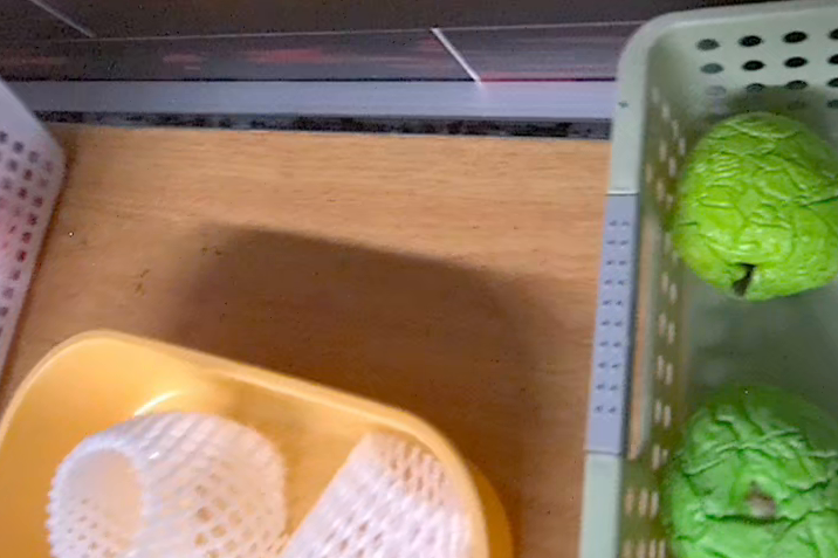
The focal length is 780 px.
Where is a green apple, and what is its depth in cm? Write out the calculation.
Location: (767, 208)
Opposite edges: (739, 295), (797, 122)
Apparent span = √((797 - 739)² + (295 - 122)²) = 182 px
Physical span ≈ 6.0 cm
Distance from the camera = focal length × physical span / apparent span = 780 × 6.0 / 182 = 25.7 cm
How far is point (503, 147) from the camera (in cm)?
38.5
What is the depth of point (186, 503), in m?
0.30
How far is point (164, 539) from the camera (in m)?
0.29
